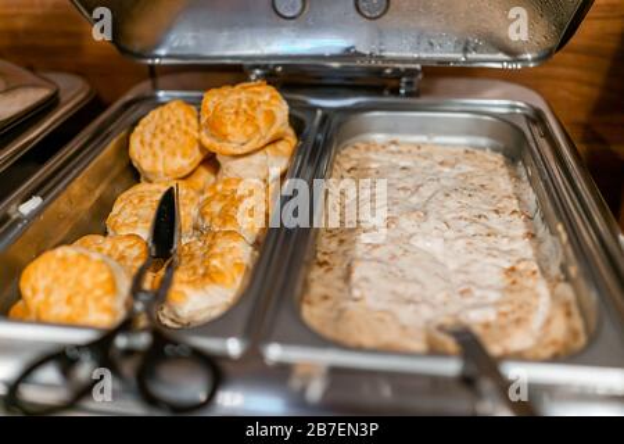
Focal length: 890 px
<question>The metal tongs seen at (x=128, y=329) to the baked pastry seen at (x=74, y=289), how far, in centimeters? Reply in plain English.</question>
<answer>Approximately 5.6 centimeters.</answer>
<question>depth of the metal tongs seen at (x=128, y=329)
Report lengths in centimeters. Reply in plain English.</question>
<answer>55.0 centimeters or so.</answer>
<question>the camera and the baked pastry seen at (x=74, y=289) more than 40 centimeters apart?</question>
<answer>Yes.</answer>
